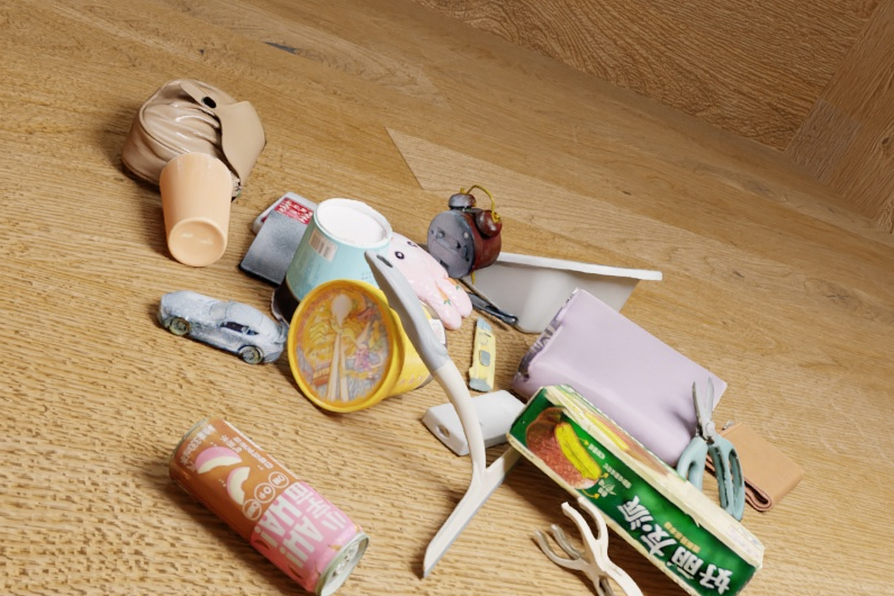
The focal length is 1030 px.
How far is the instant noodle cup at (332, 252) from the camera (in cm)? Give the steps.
Opposite edges: (346, 198), (288, 322)
Real size: about 13.6 cm
Size in pixels = sqrt((346 - 288)^2 + (322 - 198)^2) = 137 px
Depth = focal length * real size / size in pixels = 1030 * 13.6 / 137 = 102.2 cm
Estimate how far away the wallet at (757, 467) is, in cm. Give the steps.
Opposite edges: (720, 430), (788, 493)
Real size: about 10.7 cm
Size in pixels = sqrt((788 - 720)^2 + (493 - 430)^2) = 93 px
Depth = focal length * real size / size in pixels = 1030 * 10.7 / 93 = 118.5 cm
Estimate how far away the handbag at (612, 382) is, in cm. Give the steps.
Opposite edges: (540, 334), (694, 434)
Real size: about 19.8 cm
Size in pixels = sqrt((694 - 540)^2 + (434 - 334)^2) = 184 px
Depth = focal length * real size / size in pixels = 1030 * 19.8 / 184 = 110.8 cm
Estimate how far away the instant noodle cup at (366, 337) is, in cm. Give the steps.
Opposite edges: (314, 288), (376, 404)
Real size: about 12.1 cm
Size in pixels = sqrt((376 - 314)^2 + (404 - 288)^2) = 132 px
Depth = focal length * real size / size in pixels = 1030 * 12.1 / 132 = 94.4 cm
